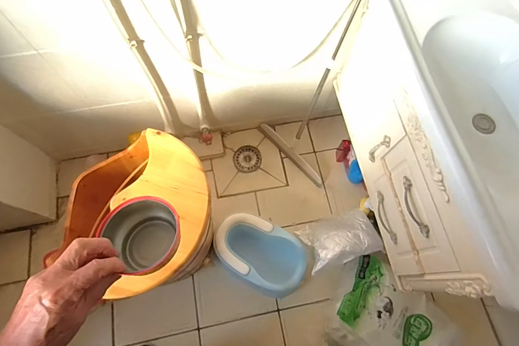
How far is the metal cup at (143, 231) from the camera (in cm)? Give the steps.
Endpoints: (119, 256), (175, 211)
Real span ≈ 9.9 cm
Span in pixels = √((175 − 119)² + (256 − 211)²) = 72 px
Focal length ≈ 330 px
Distance = focal length × real span ÷ span in pixels = 330 × 9.9 ÷ 72 = 45.4 cm
